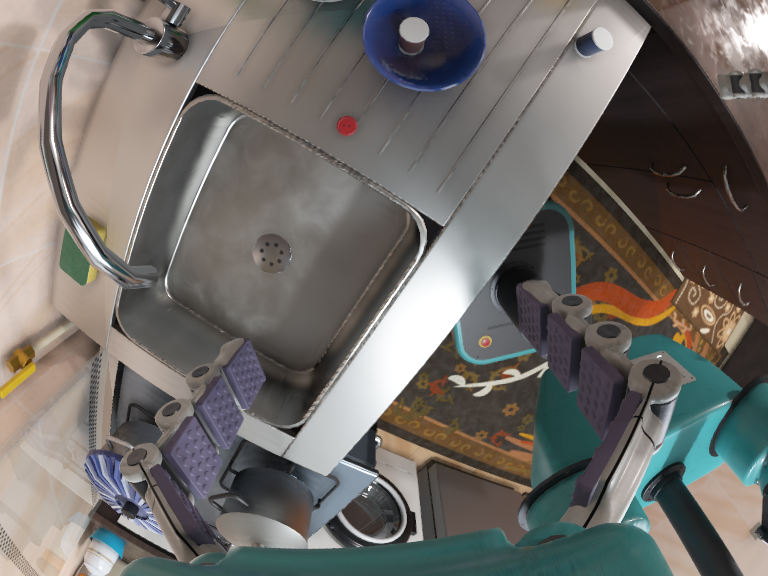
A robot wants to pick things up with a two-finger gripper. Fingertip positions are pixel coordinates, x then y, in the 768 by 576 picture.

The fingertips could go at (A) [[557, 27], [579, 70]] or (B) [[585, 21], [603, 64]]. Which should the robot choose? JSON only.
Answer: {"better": "B", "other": "misses"}

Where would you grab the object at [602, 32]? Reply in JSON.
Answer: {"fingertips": [[579, 26], [600, 62]]}

